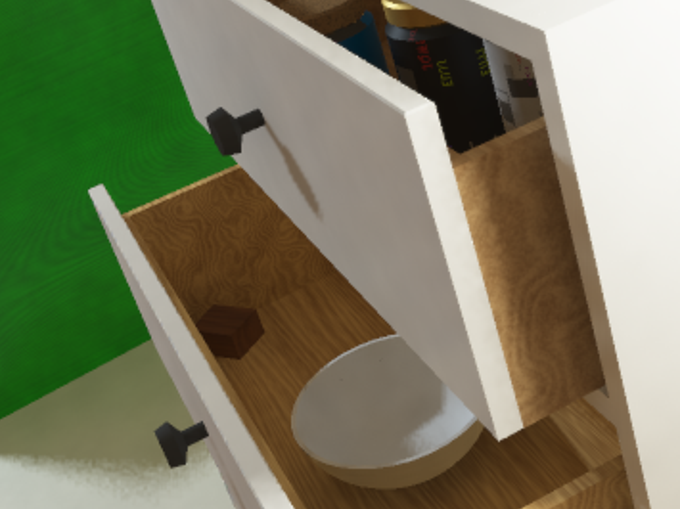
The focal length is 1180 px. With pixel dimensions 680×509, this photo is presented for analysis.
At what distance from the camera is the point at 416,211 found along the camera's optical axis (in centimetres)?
45.1

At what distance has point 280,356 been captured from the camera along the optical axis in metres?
0.89

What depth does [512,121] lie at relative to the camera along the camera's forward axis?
1.946ft

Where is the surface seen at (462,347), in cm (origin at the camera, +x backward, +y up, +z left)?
(-47.4, -3.7, -4.9)

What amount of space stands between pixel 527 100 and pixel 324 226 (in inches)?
4.94

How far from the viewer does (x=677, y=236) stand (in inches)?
17.73

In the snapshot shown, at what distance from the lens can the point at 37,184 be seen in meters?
1.53

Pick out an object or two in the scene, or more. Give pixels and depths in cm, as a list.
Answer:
- bowl (382, 418): 78.9 cm
- block (230, 330): 90.2 cm

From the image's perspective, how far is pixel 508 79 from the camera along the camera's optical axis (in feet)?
1.90

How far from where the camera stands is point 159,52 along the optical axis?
1.55m

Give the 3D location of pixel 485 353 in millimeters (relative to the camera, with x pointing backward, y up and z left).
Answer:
(-466, -38, -57)

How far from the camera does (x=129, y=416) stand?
1536 mm
